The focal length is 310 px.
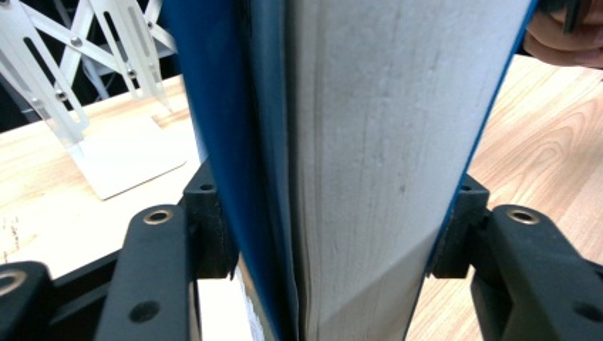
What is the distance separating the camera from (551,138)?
305 mm

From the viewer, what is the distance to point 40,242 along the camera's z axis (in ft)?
0.781

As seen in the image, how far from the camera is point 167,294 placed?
5.2cm

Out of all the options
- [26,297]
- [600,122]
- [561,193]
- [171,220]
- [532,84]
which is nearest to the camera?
[26,297]

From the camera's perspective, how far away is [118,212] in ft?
0.850

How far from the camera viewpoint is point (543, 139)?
303mm

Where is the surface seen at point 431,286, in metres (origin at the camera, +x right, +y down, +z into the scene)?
(0.082, 0.072, 0.190)

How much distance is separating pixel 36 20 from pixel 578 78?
0.631 m

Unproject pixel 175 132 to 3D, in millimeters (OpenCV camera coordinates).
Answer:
(-145, -43, 359)

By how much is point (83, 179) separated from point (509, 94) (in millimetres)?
496

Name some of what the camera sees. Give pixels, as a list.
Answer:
- book (370, 162)

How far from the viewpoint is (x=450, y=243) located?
7.9cm

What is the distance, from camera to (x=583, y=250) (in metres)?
0.201

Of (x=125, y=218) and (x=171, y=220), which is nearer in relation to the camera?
(x=171, y=220)

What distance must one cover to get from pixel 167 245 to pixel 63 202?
0.279 metres

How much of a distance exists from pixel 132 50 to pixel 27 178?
0.555ft

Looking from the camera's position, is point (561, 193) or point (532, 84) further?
point (532, 84)

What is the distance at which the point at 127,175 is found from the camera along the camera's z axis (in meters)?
0.296
